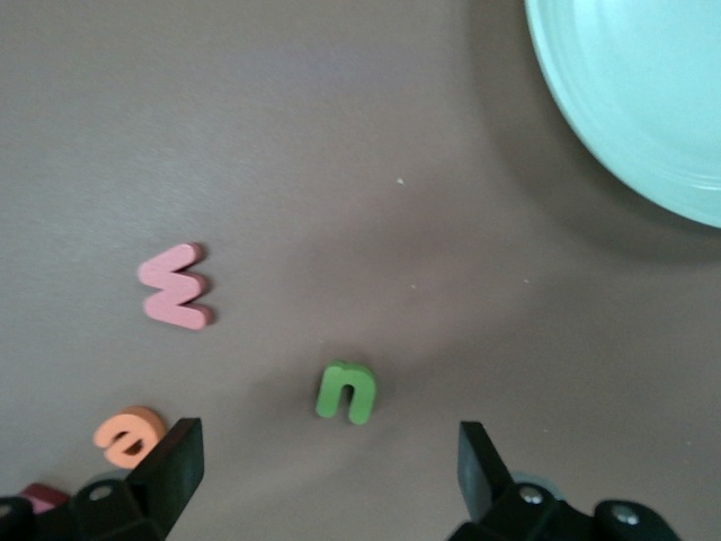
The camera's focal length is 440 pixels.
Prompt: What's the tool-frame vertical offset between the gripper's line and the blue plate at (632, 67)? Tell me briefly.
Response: It's 13.8 cm up.

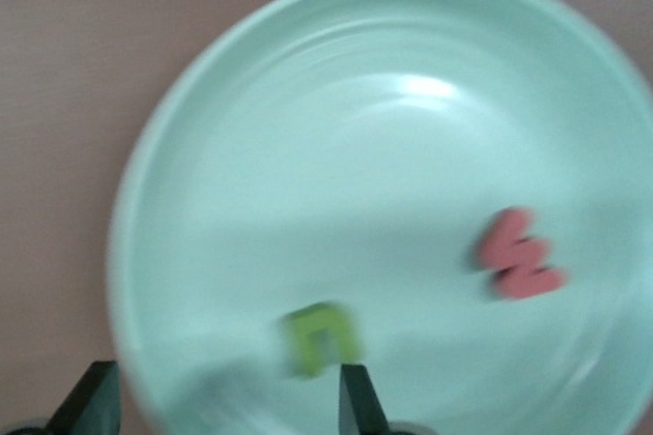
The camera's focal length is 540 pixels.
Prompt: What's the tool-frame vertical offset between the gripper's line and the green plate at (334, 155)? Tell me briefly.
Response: It's 6.9 cm up.

